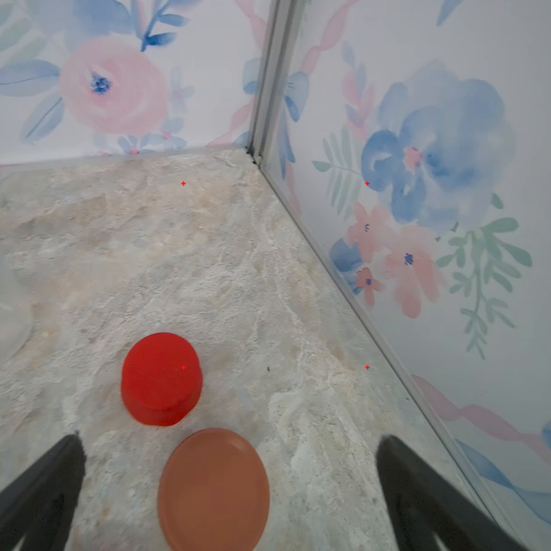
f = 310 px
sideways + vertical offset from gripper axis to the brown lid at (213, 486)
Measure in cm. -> left by 1.6 cm and down by 14.3 cm
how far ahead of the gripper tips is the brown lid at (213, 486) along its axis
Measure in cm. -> 7.6 cm
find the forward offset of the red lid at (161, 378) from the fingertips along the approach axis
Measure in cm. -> 13.1 cm
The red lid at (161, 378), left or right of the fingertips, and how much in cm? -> left by 6.2 cm
